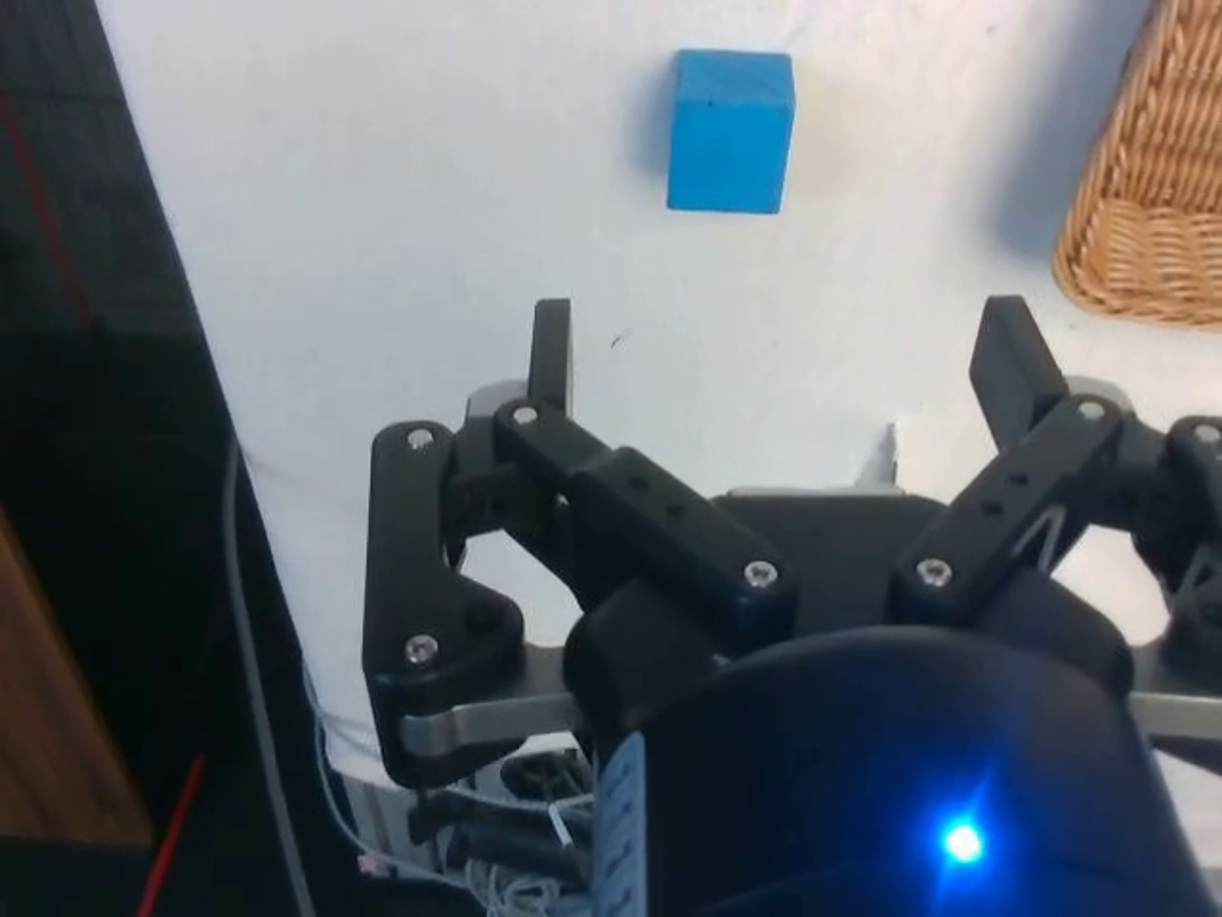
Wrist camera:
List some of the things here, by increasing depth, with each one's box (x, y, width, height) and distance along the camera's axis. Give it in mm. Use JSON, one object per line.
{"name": "blue cube", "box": [668, 50, 128, 164], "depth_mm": 469}
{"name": "wicker basket", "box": [1054, 0, 168, 329], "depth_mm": 519}

